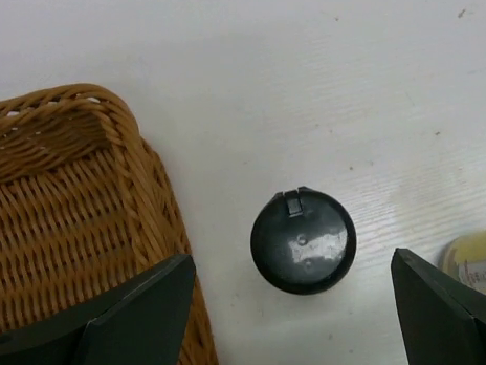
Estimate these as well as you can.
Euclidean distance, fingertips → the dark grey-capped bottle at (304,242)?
11 mm
